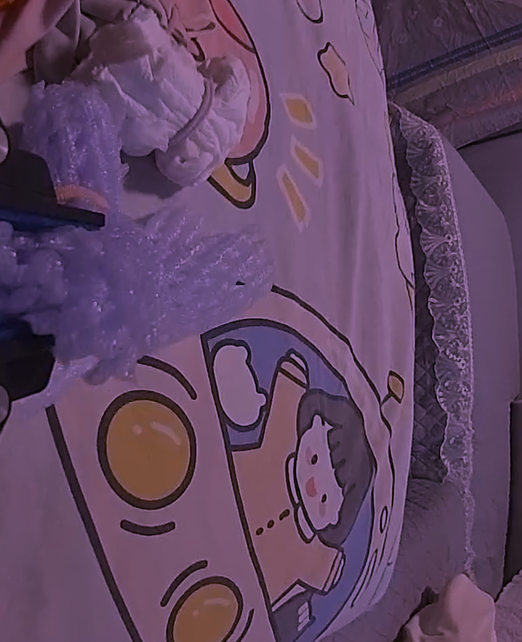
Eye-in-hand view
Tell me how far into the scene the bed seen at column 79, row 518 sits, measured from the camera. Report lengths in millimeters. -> 157
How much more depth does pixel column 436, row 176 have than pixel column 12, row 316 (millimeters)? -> 1076
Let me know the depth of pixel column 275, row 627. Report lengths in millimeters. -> 242
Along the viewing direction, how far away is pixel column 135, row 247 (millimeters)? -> 110
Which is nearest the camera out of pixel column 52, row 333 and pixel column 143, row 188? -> pixel column 52, row 333
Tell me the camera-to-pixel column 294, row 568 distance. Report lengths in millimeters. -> 253
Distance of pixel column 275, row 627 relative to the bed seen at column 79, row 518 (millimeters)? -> 152
